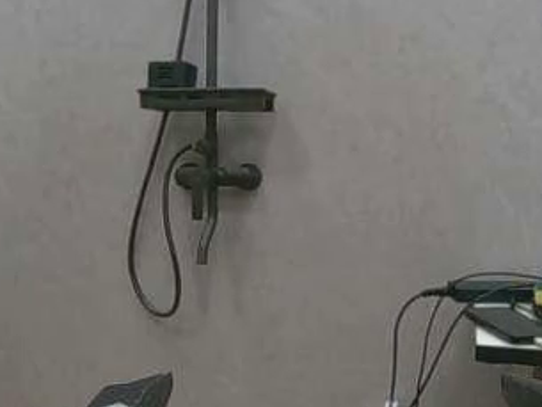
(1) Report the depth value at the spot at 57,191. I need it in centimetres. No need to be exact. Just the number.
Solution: 139
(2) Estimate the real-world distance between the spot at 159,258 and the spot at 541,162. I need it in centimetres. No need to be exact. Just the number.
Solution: 81
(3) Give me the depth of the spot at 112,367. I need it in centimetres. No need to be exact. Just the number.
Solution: 138
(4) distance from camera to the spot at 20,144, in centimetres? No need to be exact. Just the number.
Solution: 141
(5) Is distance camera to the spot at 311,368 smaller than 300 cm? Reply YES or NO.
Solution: YES.
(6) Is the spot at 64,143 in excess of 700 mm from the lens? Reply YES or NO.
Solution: YES.
